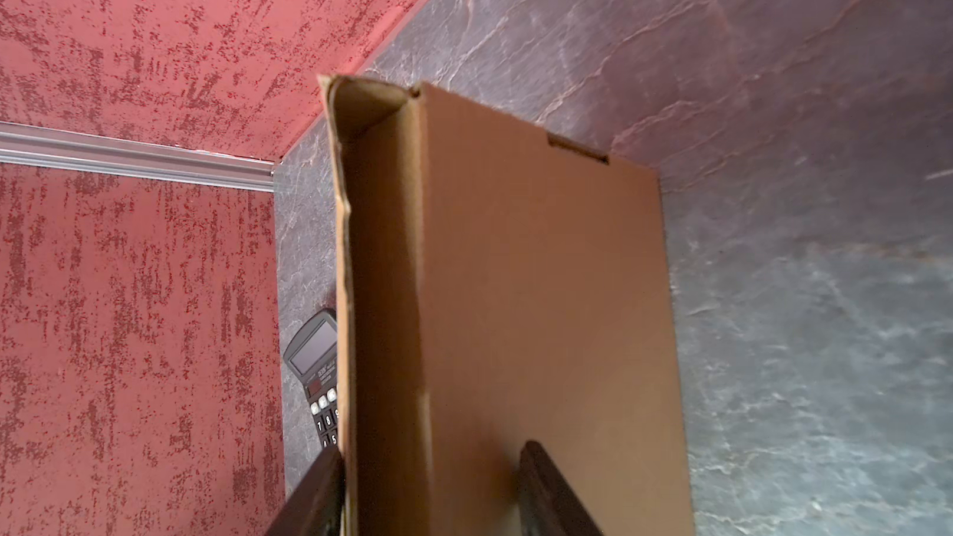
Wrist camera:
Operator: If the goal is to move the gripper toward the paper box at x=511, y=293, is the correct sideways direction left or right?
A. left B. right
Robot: B.
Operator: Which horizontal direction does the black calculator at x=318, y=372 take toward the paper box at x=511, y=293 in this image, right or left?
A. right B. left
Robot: A.
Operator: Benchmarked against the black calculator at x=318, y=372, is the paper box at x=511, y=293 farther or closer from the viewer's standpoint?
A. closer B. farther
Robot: A.
